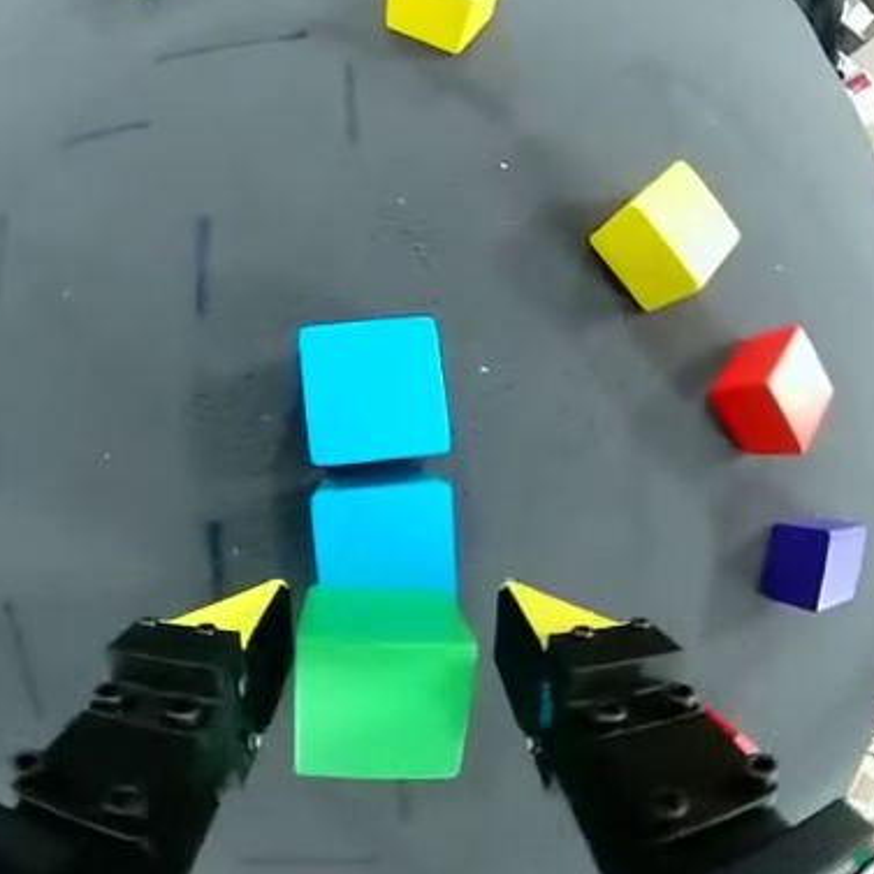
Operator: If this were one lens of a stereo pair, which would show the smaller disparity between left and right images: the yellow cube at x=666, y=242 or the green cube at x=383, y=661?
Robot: the yellow cube
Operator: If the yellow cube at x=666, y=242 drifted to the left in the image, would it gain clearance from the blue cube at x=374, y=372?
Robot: no
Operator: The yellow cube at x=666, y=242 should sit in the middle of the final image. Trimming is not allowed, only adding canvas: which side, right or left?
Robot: right
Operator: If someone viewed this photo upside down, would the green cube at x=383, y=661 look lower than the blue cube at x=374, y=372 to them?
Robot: no
